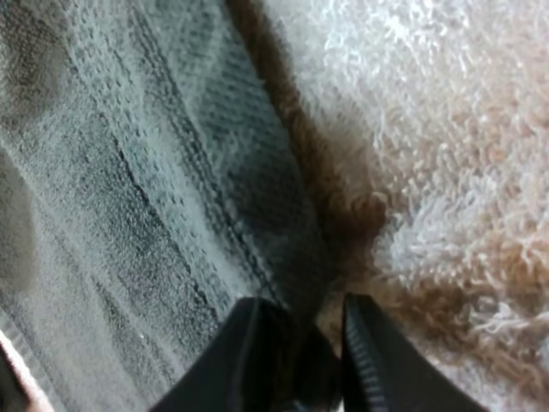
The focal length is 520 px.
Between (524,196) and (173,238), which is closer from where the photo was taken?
(524,196)

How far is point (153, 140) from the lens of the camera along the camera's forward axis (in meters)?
0.138

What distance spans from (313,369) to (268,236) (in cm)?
3.0

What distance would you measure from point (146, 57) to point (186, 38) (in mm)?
15

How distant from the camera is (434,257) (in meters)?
0.105

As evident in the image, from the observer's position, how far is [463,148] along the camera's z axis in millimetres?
94

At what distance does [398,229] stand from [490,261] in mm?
19

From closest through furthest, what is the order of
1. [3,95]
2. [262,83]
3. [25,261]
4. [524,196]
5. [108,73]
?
1. [524,196]
2. [262,83]
3. [108,73]
4. [3,95]
5. [25,261]

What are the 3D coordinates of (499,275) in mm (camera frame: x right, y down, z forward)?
(41, 12, 98)

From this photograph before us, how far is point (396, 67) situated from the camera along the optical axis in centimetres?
9.7

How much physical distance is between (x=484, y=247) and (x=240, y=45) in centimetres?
6.5

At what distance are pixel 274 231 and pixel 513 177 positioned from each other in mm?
50

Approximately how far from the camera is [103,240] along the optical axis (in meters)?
0.182

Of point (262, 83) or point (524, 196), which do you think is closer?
point (524, 196)

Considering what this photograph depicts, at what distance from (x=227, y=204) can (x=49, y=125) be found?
0.094 metres

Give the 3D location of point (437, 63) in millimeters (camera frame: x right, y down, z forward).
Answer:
(27, -26, 92)

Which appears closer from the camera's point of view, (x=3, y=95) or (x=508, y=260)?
(x=508, y=260)

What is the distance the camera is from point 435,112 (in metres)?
0.095

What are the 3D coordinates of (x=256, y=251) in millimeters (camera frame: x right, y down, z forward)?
(-5, 8, 115)

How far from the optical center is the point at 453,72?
91mm

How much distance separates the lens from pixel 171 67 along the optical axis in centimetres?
12.4

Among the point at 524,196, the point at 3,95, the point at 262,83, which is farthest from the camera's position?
the point at 3,95

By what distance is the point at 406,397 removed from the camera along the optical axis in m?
0.066
